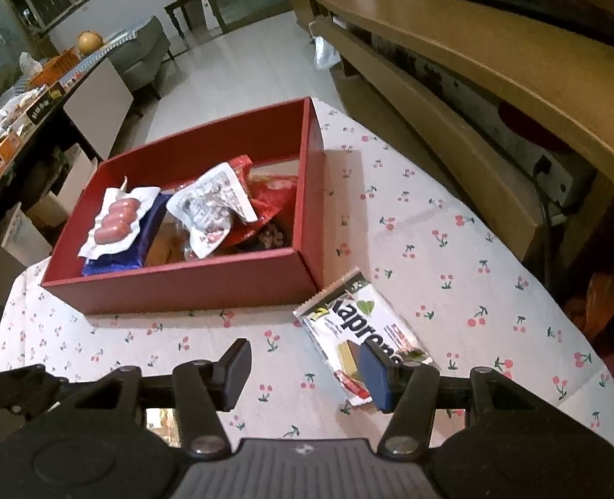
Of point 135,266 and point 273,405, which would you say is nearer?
point 273,405

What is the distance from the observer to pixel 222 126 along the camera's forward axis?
32.8 cm

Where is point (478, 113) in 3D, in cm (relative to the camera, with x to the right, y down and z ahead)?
(17.1, -13.9, 27.8)

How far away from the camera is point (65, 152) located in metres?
0.812

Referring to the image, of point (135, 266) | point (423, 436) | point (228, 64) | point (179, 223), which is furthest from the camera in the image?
point (228, 64)

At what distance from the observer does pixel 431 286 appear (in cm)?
23.4

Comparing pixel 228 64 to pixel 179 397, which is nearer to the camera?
pixel 179 397

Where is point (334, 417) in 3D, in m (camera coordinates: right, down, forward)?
(0.019, 0.111, 0.197)

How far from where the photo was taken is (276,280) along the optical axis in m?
0.224

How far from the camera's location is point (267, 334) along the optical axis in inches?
9.68

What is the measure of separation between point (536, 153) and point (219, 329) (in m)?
0.306

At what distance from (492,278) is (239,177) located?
0.727ft

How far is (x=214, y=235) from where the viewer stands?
0.241 m

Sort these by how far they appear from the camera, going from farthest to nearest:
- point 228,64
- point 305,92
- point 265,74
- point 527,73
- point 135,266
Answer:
point 228,64
point 265,74
point 305,92
point 135,266
point 527,73

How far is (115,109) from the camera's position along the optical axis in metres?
1.128

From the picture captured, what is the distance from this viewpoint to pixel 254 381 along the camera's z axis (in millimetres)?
226

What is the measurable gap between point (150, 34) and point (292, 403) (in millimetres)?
2014

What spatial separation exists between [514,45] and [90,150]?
1.168m

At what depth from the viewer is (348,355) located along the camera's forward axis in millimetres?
203

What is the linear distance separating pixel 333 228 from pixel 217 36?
2508mm

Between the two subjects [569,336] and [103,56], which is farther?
[103,56]

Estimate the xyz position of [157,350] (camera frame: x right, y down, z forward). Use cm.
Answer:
(-13.3, 8.8, 26.1)

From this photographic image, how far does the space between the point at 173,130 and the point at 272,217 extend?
112.5 centimetres
